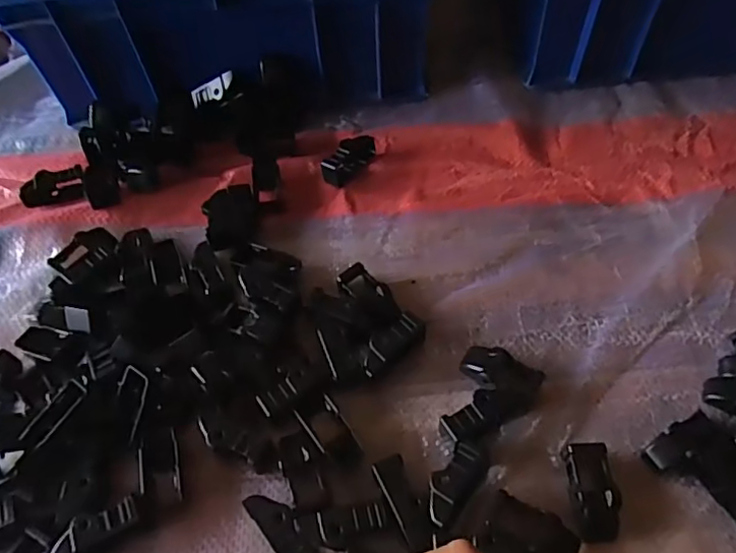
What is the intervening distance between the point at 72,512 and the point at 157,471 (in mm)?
46

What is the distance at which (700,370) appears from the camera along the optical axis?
0.364 meters

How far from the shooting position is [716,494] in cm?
32.3

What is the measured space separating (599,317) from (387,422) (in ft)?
0.520

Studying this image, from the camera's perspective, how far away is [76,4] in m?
0.427

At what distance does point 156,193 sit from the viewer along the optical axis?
1.503ft

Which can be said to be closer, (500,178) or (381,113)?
(500,178)

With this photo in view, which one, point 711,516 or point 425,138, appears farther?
point 425,138

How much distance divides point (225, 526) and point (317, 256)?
192 mm

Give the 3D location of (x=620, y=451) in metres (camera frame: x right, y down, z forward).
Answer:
(0.148, 0.103, 0.339)

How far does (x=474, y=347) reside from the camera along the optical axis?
37.8 centimetres

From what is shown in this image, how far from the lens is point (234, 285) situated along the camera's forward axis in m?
0.399

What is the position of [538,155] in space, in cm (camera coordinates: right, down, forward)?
(14.0, -10.0, 47.8)

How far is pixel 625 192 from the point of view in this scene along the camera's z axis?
0.445 meters

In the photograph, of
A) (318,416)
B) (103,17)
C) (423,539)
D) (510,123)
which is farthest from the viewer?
(510,123)

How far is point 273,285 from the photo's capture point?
0.393 m

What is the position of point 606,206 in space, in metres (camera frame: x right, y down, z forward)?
(0.181, -0.053, 0.440)

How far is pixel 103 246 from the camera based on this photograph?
42.2 cm

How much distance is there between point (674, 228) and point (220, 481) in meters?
0.355

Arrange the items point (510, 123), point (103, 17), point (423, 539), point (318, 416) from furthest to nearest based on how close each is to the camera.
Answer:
point (510, 123) > point (103, 17) > point (318, 416) > point (423, 539)

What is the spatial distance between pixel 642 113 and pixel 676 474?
0.986 ft

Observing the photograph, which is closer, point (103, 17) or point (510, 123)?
point (103, 17)

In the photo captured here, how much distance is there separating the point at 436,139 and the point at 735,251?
9.37 inches
